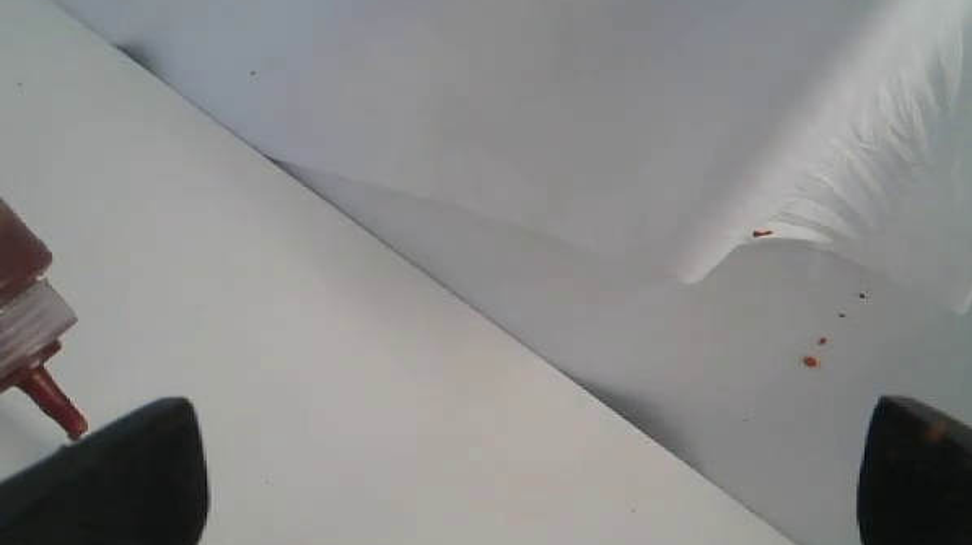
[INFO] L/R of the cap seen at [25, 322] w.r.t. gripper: left
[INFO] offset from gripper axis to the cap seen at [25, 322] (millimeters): 172 to the left, 42 down
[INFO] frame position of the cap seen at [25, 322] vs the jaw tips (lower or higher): higher
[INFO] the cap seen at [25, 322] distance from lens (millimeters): 283
